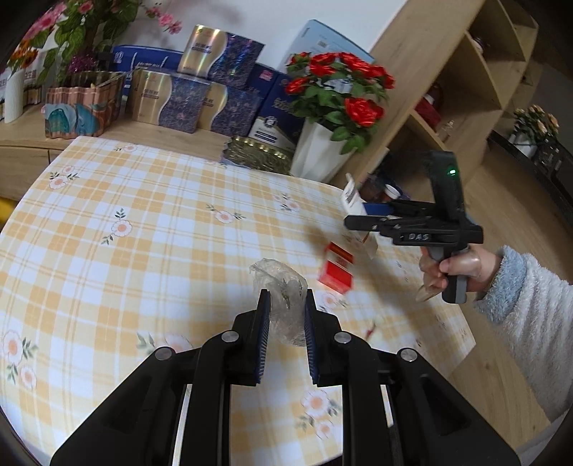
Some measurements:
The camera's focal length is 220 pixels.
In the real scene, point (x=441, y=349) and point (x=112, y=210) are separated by 716 mm, point to point.
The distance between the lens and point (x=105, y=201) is 244 mm.
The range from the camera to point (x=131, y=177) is 301 mm.
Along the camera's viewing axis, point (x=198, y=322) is 216 mm out.
